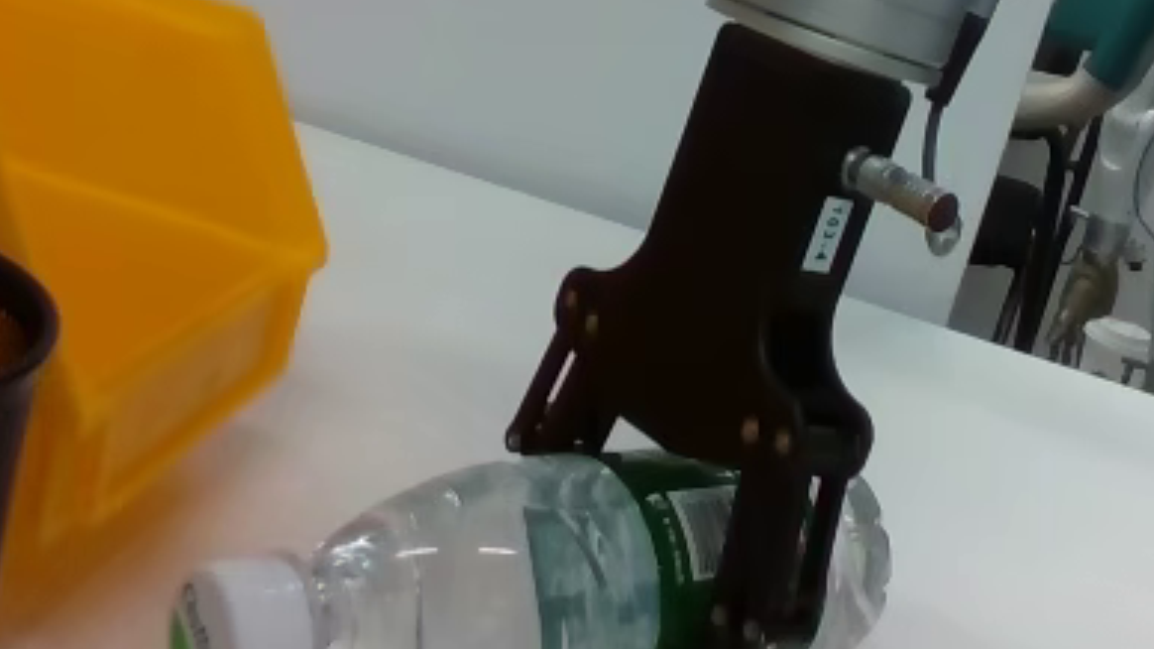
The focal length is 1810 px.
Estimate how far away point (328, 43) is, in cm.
85.2
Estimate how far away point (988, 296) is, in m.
2.23
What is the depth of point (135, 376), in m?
0.40
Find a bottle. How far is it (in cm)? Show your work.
Position in the image: (510, 599)
Edges: (172, 645), (714, 571)
Apparent span = √((714 - 172)² + (645 - 571)²) = 547 px
Real span ≈ 11.7 cm
Depth = focal length · real span / apparent span = 1810 · 11.7 / 547 = 38.7 cm
